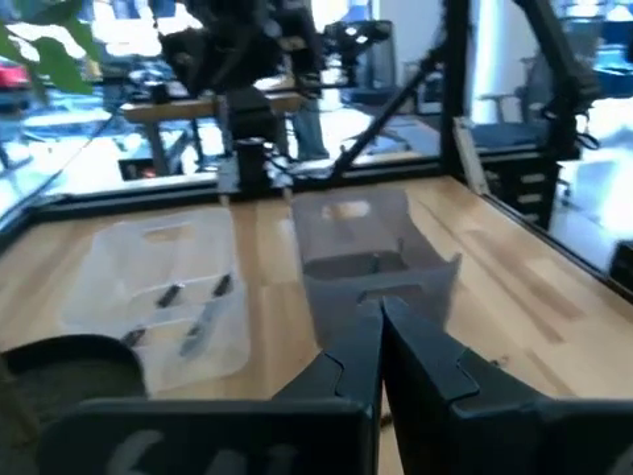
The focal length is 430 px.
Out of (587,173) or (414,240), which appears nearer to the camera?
(414,240)

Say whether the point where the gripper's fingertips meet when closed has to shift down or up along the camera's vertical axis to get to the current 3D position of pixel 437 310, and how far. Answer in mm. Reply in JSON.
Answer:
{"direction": "down", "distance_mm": 45}

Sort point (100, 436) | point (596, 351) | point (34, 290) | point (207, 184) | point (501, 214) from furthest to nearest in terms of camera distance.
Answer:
point (207, 184), point (501, 214), point (34, 290), point (596, 351), point (100, 436)

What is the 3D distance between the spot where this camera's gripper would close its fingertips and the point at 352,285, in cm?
24.7

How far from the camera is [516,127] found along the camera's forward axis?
300.6 cm

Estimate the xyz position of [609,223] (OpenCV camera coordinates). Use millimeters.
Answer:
(1619, -76, 2256)

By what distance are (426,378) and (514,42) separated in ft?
12.24

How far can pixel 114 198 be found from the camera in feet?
2.52

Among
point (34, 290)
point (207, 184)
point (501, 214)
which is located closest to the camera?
point (34, 290)

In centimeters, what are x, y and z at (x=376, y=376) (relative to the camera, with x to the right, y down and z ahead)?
(0.9, 2.2, 6.6)

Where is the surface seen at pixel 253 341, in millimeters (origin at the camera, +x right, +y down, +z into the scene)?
(-60, 101, 417)

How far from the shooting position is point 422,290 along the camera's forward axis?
0.36m

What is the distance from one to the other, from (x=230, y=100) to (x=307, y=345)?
458 millimetres

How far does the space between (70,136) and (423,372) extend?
14.826 feet

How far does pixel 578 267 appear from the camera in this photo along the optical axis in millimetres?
498

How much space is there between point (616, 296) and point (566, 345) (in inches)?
4.64

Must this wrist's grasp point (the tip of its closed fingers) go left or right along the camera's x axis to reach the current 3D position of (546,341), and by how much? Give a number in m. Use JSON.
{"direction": "right", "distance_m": 0.199}

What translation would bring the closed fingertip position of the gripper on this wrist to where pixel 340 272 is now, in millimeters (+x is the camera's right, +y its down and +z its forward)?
(14, 22, 411)

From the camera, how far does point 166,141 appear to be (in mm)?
2094

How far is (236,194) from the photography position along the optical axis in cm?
75.6

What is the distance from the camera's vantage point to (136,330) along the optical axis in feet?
1.10

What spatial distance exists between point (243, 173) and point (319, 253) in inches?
11.32

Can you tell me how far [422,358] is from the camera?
0.07 metres

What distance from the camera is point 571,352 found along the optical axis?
1.211 feet

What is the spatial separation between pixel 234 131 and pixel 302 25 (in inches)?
11.87

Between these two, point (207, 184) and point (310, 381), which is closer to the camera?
point (310, 381)

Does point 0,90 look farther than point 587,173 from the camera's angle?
Yes
